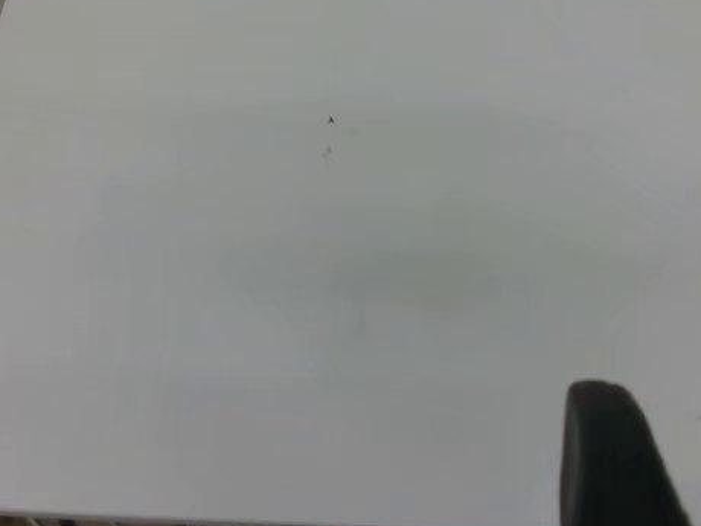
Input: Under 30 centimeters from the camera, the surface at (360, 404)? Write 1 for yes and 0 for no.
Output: 0
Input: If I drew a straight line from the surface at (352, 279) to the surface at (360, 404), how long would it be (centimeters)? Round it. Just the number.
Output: 7
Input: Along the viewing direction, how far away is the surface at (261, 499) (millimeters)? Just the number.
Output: 472
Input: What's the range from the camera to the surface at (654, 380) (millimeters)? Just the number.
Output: 477
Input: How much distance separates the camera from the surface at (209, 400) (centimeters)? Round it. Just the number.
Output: 49
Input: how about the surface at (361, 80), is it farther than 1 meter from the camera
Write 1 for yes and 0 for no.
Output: 0
